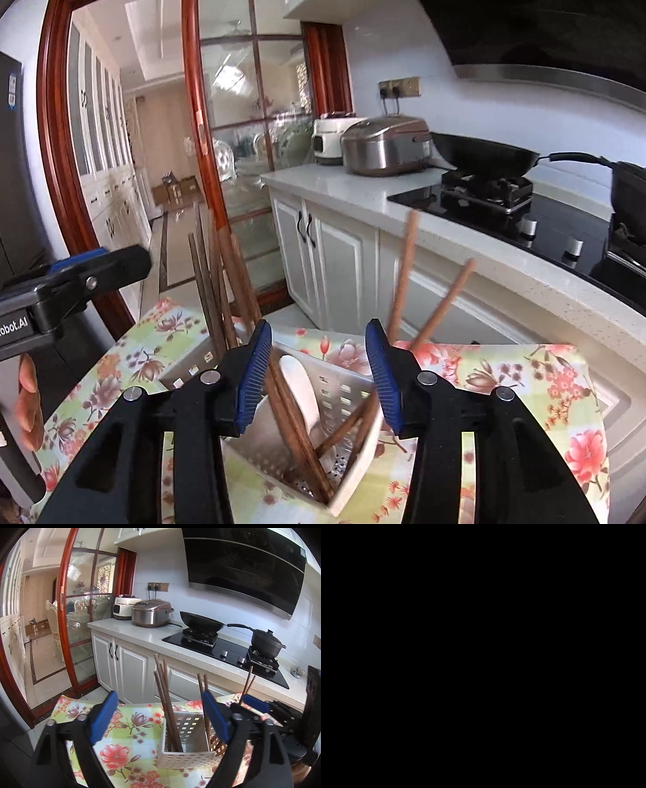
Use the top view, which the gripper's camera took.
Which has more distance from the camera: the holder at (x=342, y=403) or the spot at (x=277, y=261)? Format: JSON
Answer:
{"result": "spot at (x=277, y=261)"}
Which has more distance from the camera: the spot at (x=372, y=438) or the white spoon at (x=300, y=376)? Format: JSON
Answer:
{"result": "white spoon at (x=300, y=376)"}
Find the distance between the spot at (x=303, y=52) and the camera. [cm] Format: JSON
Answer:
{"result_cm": 117.5}
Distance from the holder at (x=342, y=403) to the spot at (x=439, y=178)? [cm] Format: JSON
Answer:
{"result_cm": 82.6}
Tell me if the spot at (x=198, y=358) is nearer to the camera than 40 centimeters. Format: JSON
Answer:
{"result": true}
